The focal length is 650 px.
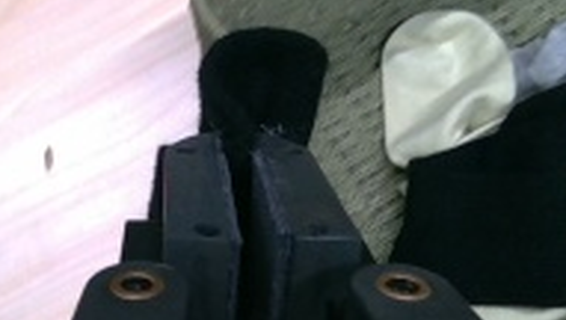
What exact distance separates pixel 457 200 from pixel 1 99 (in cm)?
29.0

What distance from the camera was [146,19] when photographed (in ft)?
1.408

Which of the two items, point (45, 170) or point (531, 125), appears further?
point (45, 170)

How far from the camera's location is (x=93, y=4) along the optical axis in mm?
431

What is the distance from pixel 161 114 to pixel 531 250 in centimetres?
22.9

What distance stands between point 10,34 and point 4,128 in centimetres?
6.9

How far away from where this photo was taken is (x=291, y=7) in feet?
1.199

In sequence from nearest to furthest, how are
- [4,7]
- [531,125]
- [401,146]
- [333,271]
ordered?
[333,271], [531,125], [401,146], [4,7]

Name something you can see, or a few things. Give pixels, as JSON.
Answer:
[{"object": "sock", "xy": [262, 84]}]

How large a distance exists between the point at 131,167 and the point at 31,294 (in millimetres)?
100

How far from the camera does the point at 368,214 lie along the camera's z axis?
39.4cm

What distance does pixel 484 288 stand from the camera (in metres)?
0.364

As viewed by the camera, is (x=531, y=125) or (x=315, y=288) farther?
(x=531, y=125)

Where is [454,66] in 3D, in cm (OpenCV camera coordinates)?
(10.3, -5.7, 41.6)

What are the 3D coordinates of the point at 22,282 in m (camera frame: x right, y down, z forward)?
(-0.160, 0.075, 0.374)

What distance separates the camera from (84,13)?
428 millimetres

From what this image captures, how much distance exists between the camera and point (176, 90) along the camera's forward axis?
0.415 m

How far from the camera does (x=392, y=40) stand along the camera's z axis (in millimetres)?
417
